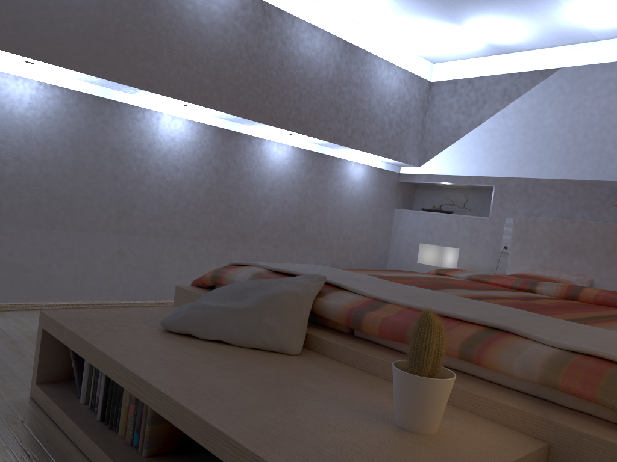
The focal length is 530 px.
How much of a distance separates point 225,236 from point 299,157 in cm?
95

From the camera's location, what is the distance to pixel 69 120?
3.14 meters

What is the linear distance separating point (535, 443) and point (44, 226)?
2835mm

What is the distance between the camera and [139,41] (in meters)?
3.14

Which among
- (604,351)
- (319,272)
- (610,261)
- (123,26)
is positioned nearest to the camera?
(604,351)

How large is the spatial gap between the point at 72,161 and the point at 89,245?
1.71 ft

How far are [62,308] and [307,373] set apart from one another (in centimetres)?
224

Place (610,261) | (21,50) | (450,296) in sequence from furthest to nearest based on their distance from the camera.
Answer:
(610,261) > (21,50) > (450,296)

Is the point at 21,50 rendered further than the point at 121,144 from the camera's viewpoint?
No

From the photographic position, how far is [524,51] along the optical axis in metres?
4.51

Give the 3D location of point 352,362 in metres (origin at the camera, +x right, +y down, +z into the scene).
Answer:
(0.14, 0.41, 1.66)

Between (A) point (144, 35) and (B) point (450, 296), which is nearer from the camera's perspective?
(B) point (450, 296)

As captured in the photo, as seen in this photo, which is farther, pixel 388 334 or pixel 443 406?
pixel 388 334

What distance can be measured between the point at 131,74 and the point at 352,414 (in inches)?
102

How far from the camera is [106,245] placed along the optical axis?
337cm

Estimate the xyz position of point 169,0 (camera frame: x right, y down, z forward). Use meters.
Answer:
(-0.84, -1.40, 3.25)

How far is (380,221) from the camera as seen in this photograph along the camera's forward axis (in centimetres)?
521

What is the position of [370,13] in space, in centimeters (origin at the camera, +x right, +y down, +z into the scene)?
(48, -169, 414)

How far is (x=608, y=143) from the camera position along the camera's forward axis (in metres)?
3.98

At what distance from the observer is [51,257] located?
3.15 m

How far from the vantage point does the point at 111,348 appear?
1.51 m

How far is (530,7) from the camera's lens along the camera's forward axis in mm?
3671

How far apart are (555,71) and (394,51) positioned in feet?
4.39
